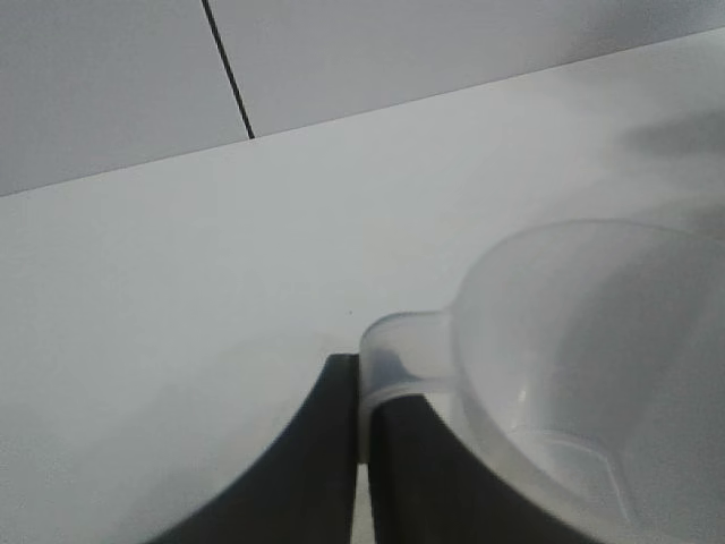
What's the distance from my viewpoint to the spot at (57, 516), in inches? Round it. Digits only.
9

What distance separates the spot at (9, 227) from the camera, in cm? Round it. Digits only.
39

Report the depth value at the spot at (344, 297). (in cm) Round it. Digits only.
30

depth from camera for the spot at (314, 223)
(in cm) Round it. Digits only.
34

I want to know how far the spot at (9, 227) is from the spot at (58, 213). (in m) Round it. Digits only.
0.03

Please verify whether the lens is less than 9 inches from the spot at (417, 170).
no

